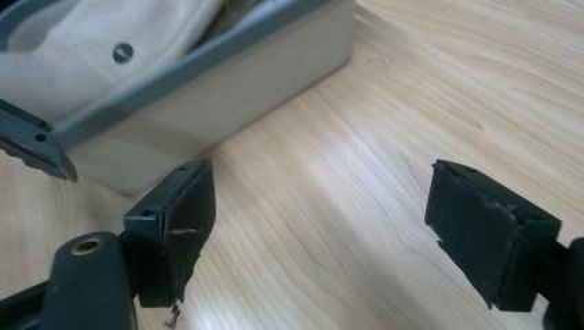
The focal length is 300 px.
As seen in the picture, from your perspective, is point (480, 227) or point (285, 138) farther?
point (285, 138)

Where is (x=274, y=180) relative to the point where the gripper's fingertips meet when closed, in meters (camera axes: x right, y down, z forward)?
(-0.021, 0.006, 0.115)

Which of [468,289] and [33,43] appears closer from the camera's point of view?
[468,289]

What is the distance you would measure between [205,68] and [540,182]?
22.7 centimetres

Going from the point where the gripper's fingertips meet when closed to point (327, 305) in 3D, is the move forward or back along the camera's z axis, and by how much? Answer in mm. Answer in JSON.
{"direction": "forward", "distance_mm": 66}

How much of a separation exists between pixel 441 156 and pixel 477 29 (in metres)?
0.144

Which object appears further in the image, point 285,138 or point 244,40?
point 285,138

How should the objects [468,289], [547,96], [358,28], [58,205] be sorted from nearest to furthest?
[468,289] < [547,96] < [58,205] < [358,28]

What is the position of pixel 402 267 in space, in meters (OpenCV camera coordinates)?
(0.068, 0.063, 0.182)

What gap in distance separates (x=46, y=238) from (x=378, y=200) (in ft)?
0.839

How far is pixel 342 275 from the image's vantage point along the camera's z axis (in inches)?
7.29

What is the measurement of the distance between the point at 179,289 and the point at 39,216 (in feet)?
0.819

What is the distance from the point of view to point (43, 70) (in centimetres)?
19.8

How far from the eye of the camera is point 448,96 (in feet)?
0.784

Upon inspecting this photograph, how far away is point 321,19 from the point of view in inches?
8.46

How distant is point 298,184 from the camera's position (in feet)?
0.728

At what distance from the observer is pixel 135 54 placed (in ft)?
0.648

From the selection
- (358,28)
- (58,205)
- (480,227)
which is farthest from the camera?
(358,28)

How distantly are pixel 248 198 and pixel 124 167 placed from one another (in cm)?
9.0

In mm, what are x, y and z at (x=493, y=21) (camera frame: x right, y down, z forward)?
(185, -132, 272)

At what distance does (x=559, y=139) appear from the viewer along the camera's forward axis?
0.205m

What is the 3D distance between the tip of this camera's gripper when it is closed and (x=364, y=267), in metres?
0.100

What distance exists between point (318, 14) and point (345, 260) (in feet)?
0.552

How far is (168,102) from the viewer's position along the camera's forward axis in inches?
7.51

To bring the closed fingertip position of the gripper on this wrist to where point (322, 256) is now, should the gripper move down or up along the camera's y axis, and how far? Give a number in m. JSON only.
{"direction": "down", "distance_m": 0.053}

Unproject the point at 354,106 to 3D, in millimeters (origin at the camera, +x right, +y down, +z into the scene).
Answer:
(53, -49, 250)

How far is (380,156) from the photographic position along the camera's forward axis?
22.2cm
